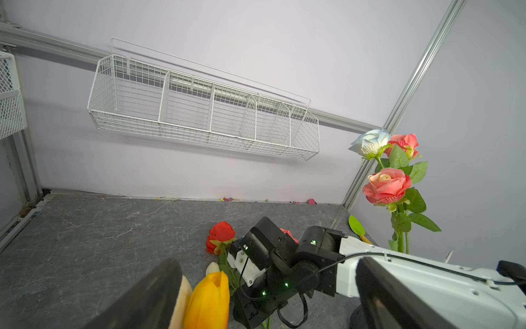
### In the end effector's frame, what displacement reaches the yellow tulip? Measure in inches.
1.4 inches left, 1.9 inches down and 0.0 inches forward to get there.

